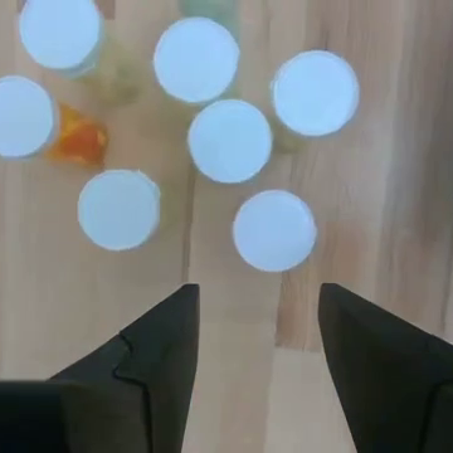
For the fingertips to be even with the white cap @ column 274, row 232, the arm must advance 2.5 cm.
